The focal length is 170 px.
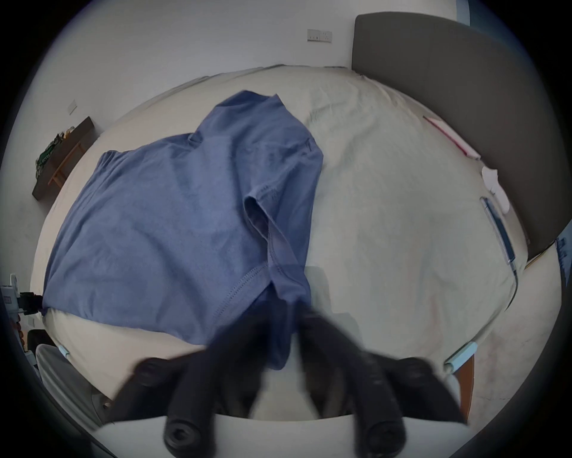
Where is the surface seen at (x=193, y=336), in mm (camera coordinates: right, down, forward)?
(-78, 90, 110)

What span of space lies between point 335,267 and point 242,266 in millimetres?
81

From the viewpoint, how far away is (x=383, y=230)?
0.529 feet

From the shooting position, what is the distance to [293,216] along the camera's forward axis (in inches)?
6.18

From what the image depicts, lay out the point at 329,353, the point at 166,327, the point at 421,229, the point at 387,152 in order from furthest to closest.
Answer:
the point at 387,152 → the point at 421,229 → the point at 166,327 → the point at 329,353

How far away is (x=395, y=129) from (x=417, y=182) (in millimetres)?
173

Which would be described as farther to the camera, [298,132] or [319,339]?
[298,132]

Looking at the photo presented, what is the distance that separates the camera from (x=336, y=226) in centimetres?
16.5

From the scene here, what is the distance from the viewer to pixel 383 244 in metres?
0.15

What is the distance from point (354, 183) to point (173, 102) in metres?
0.81

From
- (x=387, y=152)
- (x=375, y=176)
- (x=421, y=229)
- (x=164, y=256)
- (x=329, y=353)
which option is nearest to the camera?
(x=329, y=353)

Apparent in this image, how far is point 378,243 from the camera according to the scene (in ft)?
0.51

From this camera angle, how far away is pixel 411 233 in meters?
0.16

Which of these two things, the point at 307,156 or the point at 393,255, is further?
the point at 307,156

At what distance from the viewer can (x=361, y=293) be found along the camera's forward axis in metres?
0.13

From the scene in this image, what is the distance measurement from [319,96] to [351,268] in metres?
0.45

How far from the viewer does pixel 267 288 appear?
0.13m

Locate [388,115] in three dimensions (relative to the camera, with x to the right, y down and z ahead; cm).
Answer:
(26.5, -29.5, 31.8)

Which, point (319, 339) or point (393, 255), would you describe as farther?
point (393, 255)

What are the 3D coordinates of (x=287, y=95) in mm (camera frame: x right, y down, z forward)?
(3, -355, 359)

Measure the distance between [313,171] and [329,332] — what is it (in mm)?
171

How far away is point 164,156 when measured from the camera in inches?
8.45

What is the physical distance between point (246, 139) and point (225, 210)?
0.430ft
